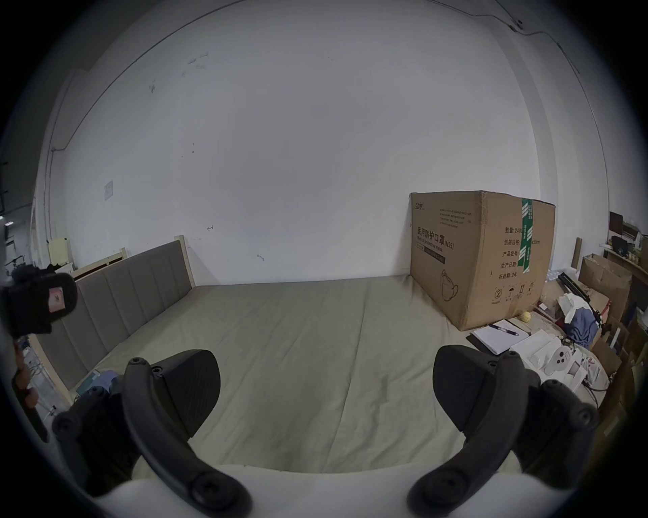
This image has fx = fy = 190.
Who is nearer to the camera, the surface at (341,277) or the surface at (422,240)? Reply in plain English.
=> The closer one is the surface at (422,240).
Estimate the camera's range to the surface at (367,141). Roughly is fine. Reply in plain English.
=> About 925 mm from the camera.
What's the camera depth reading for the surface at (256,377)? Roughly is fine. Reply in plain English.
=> Depth: 464 mm.
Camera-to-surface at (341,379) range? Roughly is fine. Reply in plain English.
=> Depth: 452 mm.
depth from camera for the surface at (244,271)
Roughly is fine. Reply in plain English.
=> I'd say 1173 mm.
